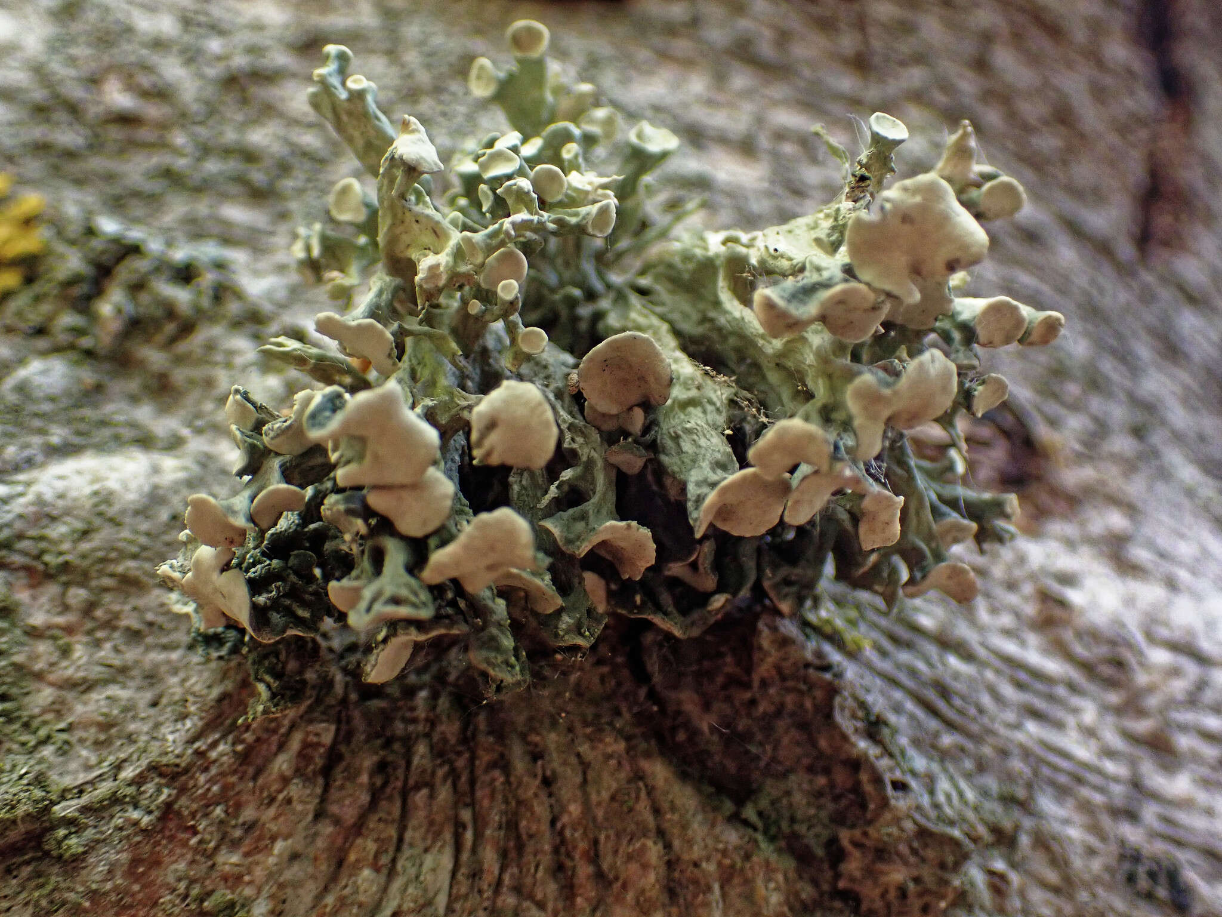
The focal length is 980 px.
Determine whether the pale lichen crust at column 600, row 394 is positioned at a distance of less than 2 centimeters from the camera. (yes/no)
Answer:
no
How far is point column 838, row 308 from the pale lichen crust at column 600, row 394? Reply in plain English.
Answer:
Straight line: 1.1 centimeters.
What's the z-distance of point column 28, row 781 from the camera? Reply in plain English.
Answer:
Estimated at 4.2 centimeters.
